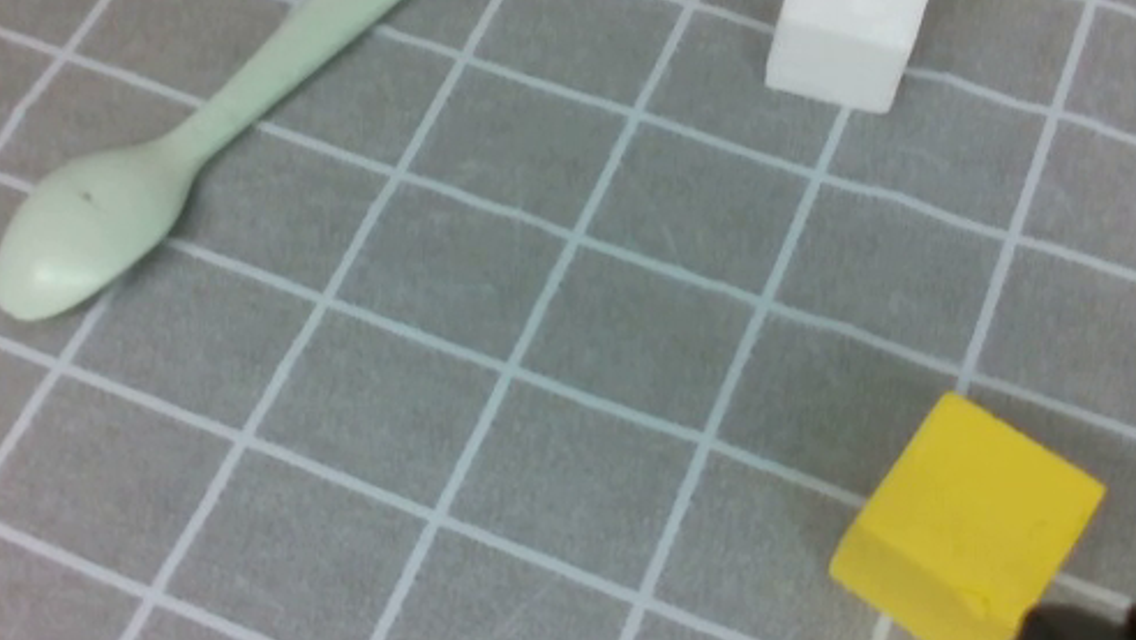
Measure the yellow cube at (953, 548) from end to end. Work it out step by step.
Actual size: about 4.7 cm
Edge pixels: (901, 626), (1028, 439)
Size in the image = sqrt((1028 - 901)^2 + (626 - 439)^2) = 226 px
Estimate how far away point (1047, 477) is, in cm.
26.9
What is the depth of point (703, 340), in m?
0.321
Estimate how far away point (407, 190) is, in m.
0.342
